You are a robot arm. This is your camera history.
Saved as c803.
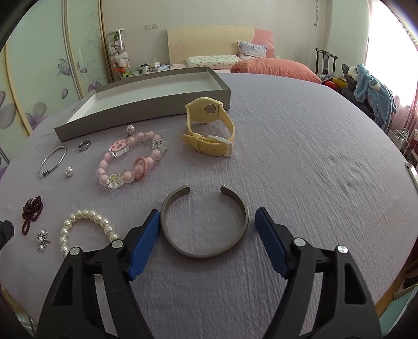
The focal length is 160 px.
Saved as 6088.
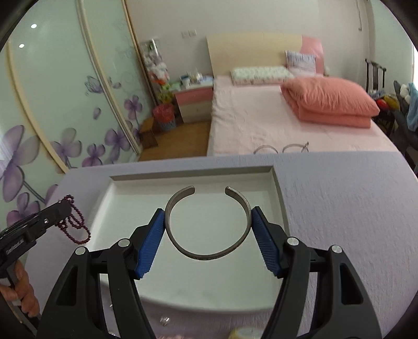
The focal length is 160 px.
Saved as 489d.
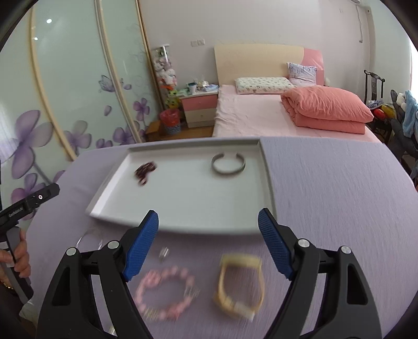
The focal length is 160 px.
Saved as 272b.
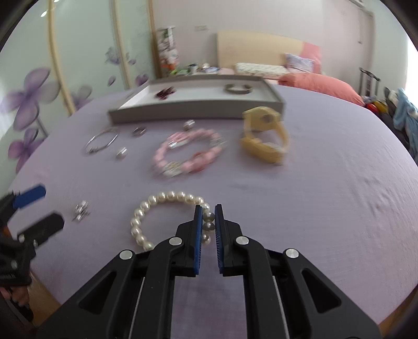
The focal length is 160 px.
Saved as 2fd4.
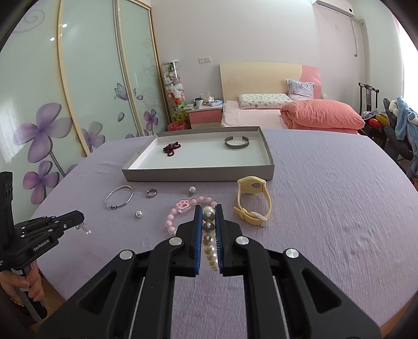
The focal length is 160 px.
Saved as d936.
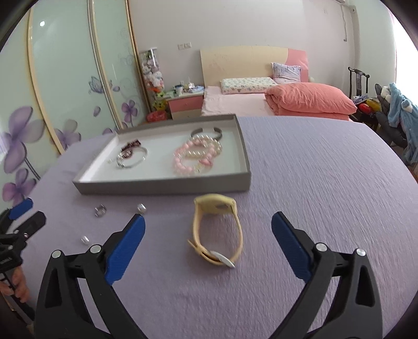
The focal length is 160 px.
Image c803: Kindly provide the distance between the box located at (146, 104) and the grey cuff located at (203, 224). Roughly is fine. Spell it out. Eighteen centimetres.
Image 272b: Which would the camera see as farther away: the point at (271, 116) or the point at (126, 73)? The point at (126, 73).
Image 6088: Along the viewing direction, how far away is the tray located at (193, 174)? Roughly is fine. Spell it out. Twenty-seven centimetres.
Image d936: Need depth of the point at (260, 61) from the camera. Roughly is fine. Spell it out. One hundred sixty-eight centimetres.
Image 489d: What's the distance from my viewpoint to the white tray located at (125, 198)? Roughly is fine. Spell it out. Twenty-nine centimetres.
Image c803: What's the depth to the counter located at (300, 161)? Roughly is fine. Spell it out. Sixteen centimetres.
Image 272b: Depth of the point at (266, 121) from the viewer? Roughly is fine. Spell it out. Twenty centimetres.
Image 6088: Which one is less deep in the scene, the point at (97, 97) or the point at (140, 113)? The point at (97, 97).
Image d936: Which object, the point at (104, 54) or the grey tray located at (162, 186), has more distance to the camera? The point at (104, 54).
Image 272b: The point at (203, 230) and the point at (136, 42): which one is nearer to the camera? The point at (203, 230).
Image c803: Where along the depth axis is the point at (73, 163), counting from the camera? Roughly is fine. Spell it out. Seventeen centimetres.
